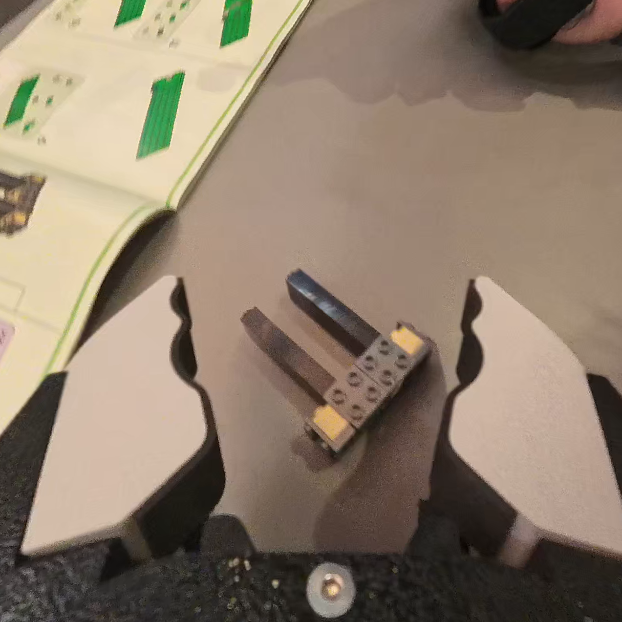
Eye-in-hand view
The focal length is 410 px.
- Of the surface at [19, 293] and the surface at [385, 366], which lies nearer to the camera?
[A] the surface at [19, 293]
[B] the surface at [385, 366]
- B
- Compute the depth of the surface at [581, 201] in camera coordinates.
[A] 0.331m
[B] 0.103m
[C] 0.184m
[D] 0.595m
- C
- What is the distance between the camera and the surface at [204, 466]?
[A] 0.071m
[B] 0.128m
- A
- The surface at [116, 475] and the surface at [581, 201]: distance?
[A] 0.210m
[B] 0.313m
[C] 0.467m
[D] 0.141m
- A
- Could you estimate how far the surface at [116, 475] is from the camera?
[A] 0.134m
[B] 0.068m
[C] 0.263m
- B
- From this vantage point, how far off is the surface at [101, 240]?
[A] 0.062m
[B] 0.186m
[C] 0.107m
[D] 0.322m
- B
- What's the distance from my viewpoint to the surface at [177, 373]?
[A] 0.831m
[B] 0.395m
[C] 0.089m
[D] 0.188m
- C
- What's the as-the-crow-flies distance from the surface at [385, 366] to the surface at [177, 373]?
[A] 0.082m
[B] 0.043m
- A
